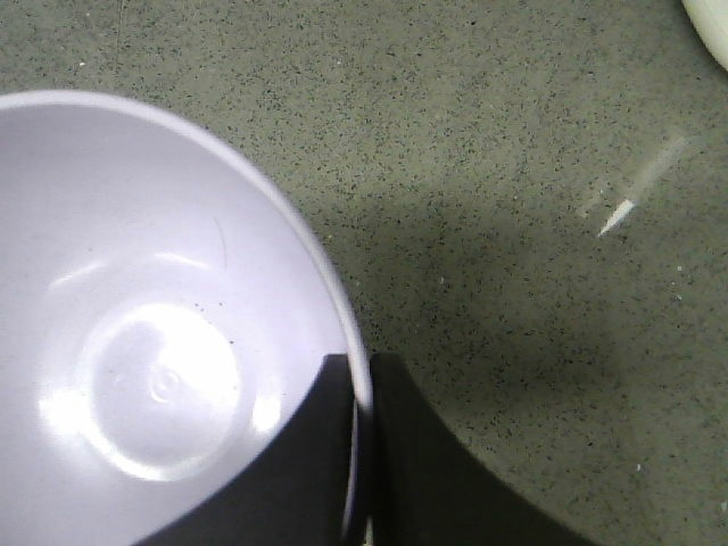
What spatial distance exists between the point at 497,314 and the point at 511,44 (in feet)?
0.661

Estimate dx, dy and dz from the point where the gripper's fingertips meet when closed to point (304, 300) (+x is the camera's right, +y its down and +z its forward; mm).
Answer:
(-14, -19, 19)

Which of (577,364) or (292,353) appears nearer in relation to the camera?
(292,353)

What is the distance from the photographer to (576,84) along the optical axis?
39.7 centimetres

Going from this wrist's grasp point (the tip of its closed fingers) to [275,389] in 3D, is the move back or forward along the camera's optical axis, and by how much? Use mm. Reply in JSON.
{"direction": "forward", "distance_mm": 27}

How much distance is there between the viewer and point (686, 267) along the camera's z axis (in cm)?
35.0

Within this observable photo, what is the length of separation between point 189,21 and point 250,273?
35.6 cm

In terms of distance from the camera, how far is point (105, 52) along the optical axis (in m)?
0.428

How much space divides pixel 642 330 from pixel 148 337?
0.290m

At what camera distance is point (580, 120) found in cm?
38.8

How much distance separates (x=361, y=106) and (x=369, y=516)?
0.333 m

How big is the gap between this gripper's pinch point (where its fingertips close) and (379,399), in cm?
2.5

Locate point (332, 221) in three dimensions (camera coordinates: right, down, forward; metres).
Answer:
(-0.019, -0.023, 0.369)

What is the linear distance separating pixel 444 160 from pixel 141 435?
27.9cm

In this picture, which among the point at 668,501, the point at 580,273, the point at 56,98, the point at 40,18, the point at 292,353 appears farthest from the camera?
the point at 40,18

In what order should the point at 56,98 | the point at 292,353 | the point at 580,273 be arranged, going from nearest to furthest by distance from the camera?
1. the point at 56,98
2. the point at 292,353
3. the point at 580,273

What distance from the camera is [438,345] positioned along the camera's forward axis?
341mm

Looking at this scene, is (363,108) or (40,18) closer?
(363,108)

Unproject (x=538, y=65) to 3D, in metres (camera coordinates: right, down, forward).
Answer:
(0.125, -0.135, 0.404)

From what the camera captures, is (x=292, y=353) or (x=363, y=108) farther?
(x=363, y=108)

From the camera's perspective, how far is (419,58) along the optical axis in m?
0.411

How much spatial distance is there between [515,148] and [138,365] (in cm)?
29.9

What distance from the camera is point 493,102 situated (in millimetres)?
396

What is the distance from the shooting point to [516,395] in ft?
1.082

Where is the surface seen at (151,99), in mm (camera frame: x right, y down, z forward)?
(-152, -113, 411)

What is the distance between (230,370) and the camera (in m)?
0.153

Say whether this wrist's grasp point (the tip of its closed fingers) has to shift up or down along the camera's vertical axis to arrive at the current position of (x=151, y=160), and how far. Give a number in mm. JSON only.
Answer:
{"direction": "up", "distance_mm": 53}
